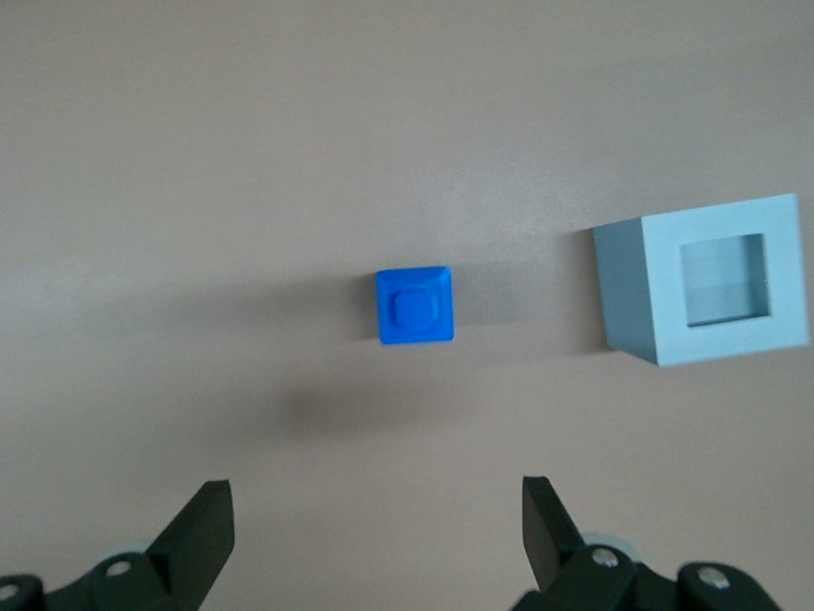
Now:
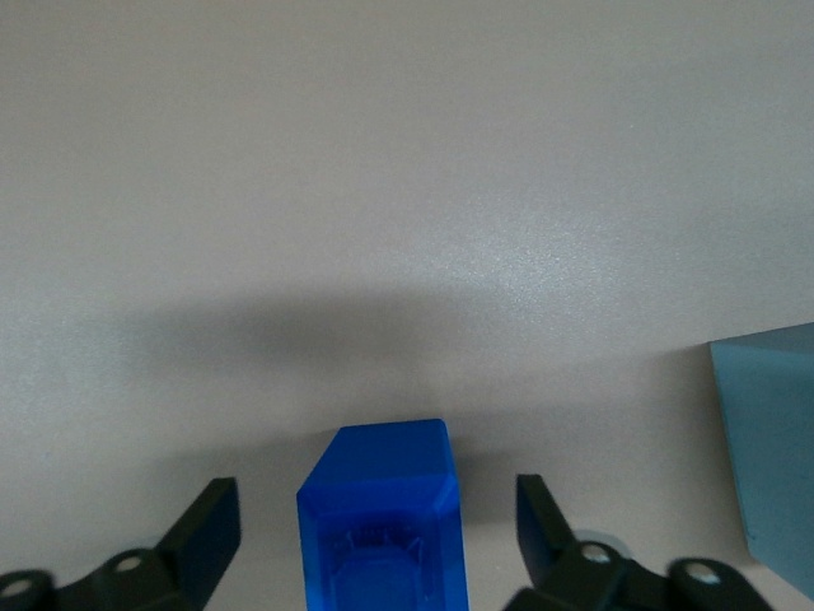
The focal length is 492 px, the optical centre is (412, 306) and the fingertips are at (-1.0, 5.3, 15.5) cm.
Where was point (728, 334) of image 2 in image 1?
[602, 223]
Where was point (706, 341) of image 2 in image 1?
[590, 227]
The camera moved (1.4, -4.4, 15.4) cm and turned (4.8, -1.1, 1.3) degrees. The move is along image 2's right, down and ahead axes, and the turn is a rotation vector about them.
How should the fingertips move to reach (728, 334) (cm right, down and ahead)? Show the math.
Same point in image 1: (602, 223)
Lens distortion: small
With the camera's turn undone = (602, 223) rotated by (-4.8, 1.1, -1.3) degrees = (609, 260)
Parallax in x = 609 - 728 = -119 px
Pixels from centre = 609 - 412 = 197 px
Depth = (focal length * move right - pixels from centre * move ahead) / parallax = (492 * 1.4 - 197 * 15.4) / (-119) = (688.8 - 3033.8) / (-119) = -2345 / (-119) = 19.7 cm
Right of the camera = (x - centre x) * depth / focal length = (728 - 412) * 19.7 / 492 = 12.7 cm
Down from the camera = (y - centre y) * depth / focal length = (334 - 306) * 19.7 / 492 = 1.1 cm
From the fingertips = (right, down, depth) - fingertips = (12.7, 1.1, 19.7) - (-1.0, 5.3, 15.5) = (13.7, -4.2, 4.2) cm
Between the fingers? no
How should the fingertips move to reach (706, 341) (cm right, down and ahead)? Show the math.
Same point in image 1: (590, 227)
Lens distortion: small
With the camera's turn undone = (590, 227) rotated by (-4.8, 1.1, -1.3) degrees = (598, 264)
Parallax in x = 598 - 706 = -108 px
Pixels from centre = 598 - 412 = 186 px
Depth = (focal length * move right - pixels from centre * move ahead) / parallax = (492 * 1.4 - 186 * 15.4) / (-108) = (688.8 - 2864.4) / (-108) = -2175.6 / (-108) = 20.1 cm
Right of the camera = (x - centre x) * depth / focal length = (706 - 412) * 20.1 / 492 = 12.0 cm
Down from the camera = (y - centre y) * depth / focal length = (341 - 306) * 20.1 / 492 = 1.4 cm
From the fingertips = (right, down, depth) - fingertips = (12.0, 1.4, 20.1) - (-1.0, 5.3, 15.5) = (13.0, -3.9, 4.6) cm
Between the fingers? no
